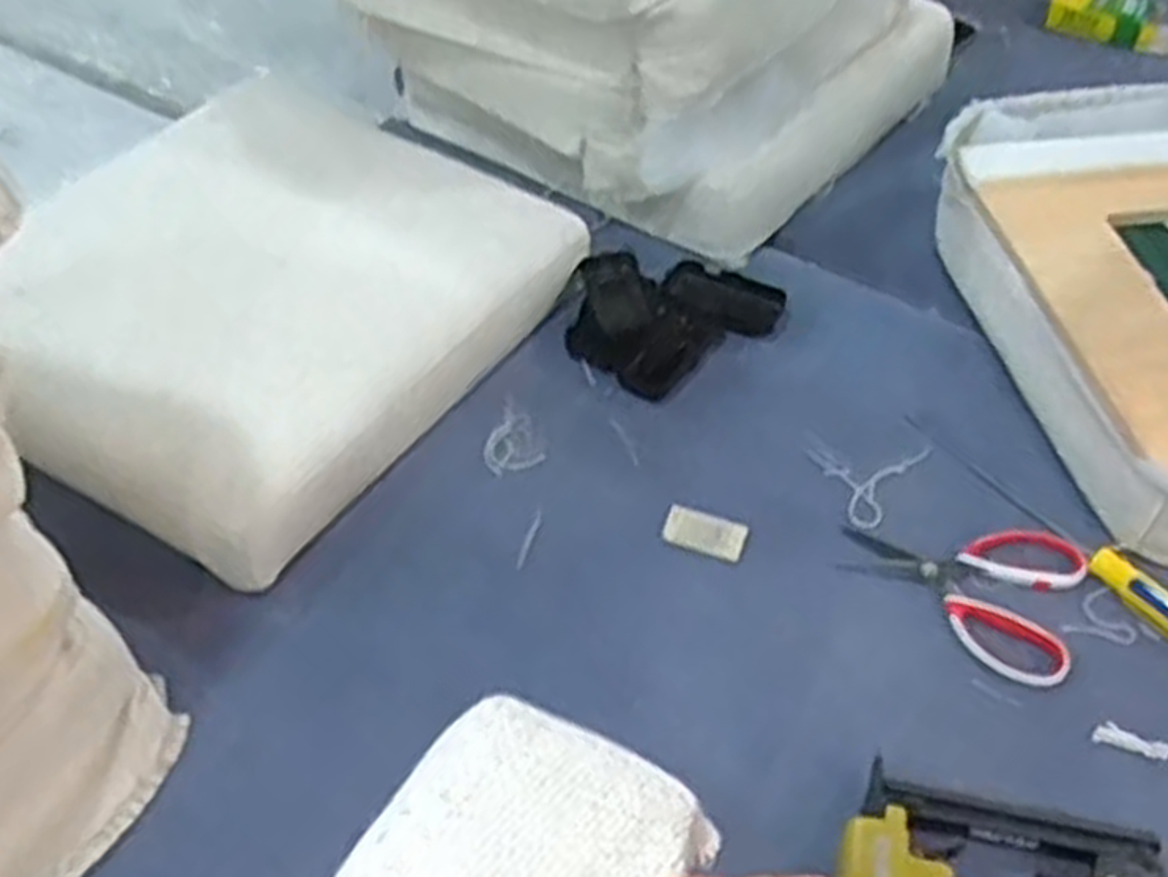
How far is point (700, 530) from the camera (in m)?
0.924
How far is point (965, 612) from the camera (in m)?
0.903
